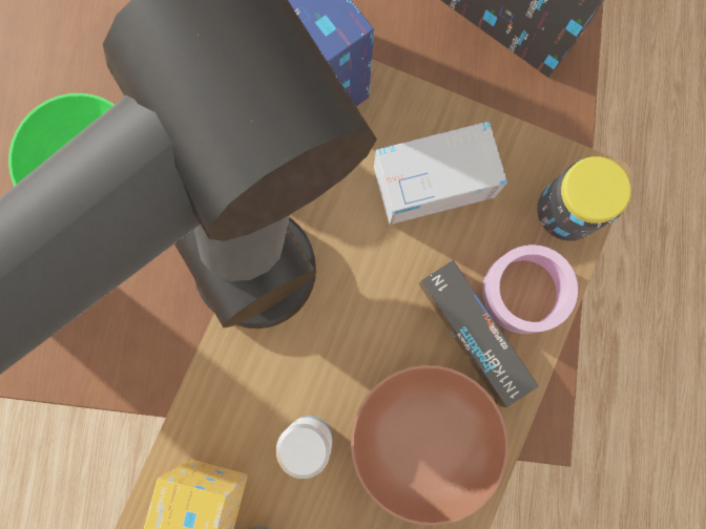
Operator: Please verify whether the lens is less than 58 cm from point (204, 48). Return JSON.
Robot: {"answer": true}
Operator: I want to know how far the bowl near (429, 445) is from point (335, 101). Measure in centimetres. Return JSON.
Robot: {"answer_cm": 57.3}
Operator: If you measured from the camera, how much farther would point (580, 425) be than point (335, 101)? Measure in centimetres. Return JSON.
Robot: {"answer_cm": 125.4}
Operator: How far do you reckon the jar near (584, 198) is from the can near (305, 447)? Measure in centimetres. Return JSON.
Robot: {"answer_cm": 38.4}
Operator: camera to the jar near (584, 198) distance pls
Measure in centimetres. Return JSON.
Robot: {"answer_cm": 80.5}
